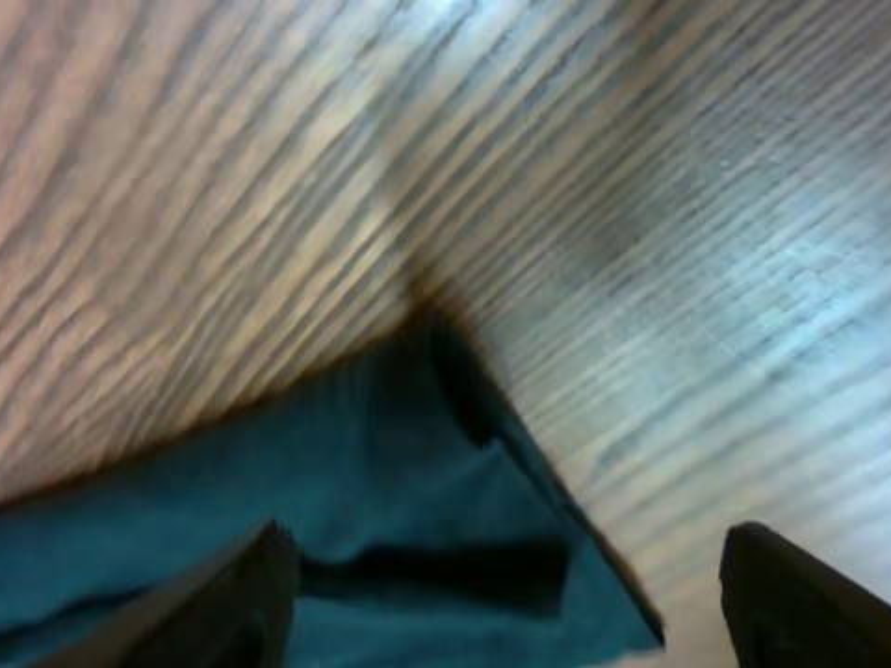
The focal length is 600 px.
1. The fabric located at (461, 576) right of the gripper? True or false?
false
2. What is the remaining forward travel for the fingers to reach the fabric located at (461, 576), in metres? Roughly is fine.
approximately 0.06 m
